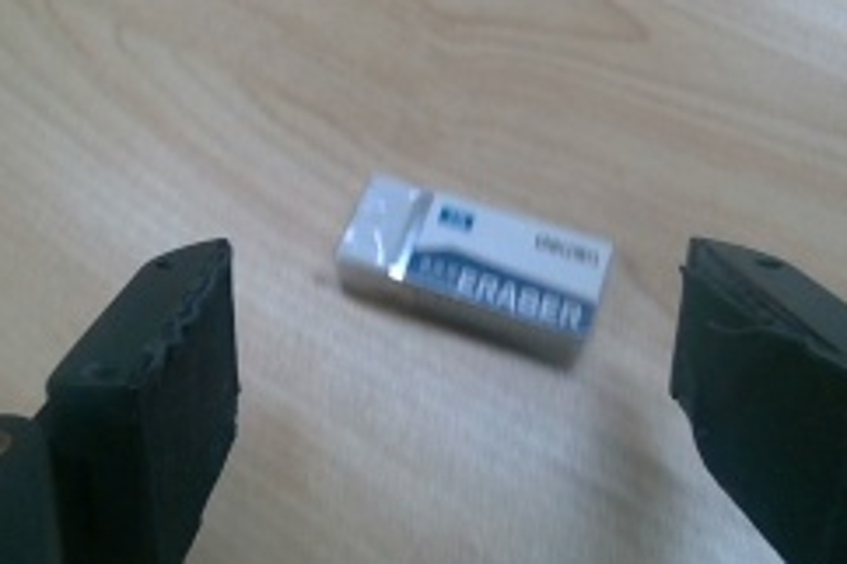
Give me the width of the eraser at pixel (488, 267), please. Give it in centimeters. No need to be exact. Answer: 2 cm
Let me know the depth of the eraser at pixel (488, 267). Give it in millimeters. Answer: 127 mm
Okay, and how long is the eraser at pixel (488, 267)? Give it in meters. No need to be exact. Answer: 0.04 m
